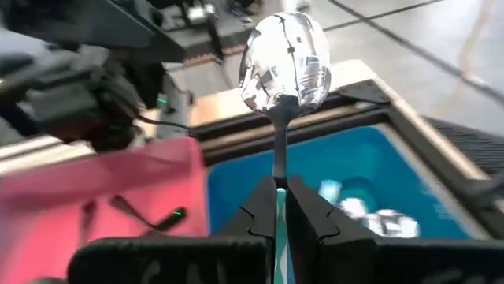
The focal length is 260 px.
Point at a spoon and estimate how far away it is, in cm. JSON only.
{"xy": [284, 80], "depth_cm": 10.1}
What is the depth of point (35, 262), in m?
0.294
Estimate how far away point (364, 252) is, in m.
0.039
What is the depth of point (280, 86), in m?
0.101
